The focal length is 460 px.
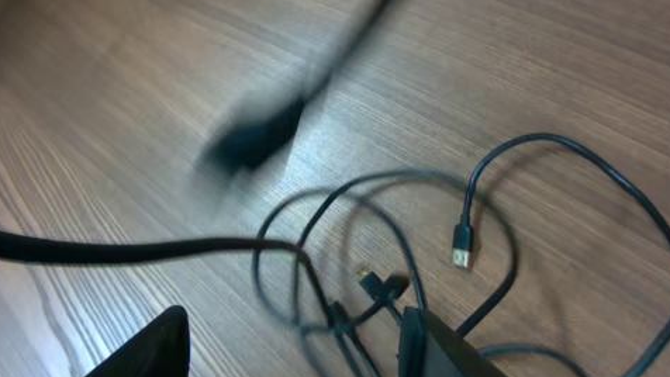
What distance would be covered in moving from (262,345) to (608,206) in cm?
29.6

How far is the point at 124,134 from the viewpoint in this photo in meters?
0.509

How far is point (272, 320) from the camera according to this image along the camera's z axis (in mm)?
398

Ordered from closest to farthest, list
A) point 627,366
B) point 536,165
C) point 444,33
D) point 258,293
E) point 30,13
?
1. point 627,366
2. point 536,165
3. point 258,293
4. point 444,33
5. point 30,13

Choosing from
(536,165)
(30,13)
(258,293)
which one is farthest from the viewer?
(30,13)

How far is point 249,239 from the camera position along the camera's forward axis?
0.423 metres

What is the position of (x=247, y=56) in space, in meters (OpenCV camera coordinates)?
(-0.099, -0.147, 0.497)

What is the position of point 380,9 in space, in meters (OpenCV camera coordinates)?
(0.047, -0.187, 0.471)

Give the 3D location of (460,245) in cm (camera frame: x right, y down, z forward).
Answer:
(9.9, 4.5, 37.5)

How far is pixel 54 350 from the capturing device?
17.47 inches

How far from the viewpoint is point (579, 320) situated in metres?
0.342

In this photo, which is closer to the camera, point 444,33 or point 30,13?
point 444,33

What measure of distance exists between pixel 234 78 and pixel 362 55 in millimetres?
143

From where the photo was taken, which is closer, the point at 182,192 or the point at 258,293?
the point at 258,293

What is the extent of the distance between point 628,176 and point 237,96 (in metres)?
0.362

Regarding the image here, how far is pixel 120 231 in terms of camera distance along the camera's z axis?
468 mm

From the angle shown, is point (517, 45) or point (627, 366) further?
point (517, 45)

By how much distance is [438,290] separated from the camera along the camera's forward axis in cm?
37.1

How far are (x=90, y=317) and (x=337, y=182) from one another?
28.1cm

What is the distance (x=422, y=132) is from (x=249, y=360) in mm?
249

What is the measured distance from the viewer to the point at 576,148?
37.7 cm

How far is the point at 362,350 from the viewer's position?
0.371 m

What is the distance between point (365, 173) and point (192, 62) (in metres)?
0.256
